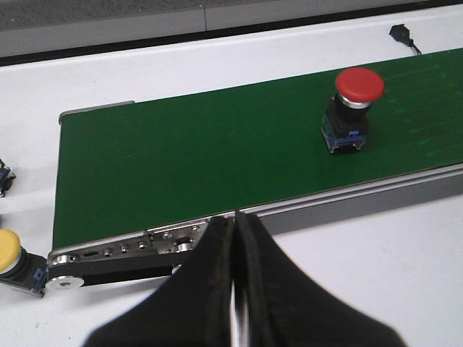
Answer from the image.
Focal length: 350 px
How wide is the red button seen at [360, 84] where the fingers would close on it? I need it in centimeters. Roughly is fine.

4 cm.

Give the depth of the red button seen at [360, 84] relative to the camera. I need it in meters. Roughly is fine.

0.28 m.

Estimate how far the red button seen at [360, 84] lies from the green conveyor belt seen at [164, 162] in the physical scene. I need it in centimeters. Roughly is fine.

19 cm.

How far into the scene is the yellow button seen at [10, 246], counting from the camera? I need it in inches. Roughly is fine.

11 in.

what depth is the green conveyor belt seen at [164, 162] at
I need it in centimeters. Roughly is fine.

34 cm.

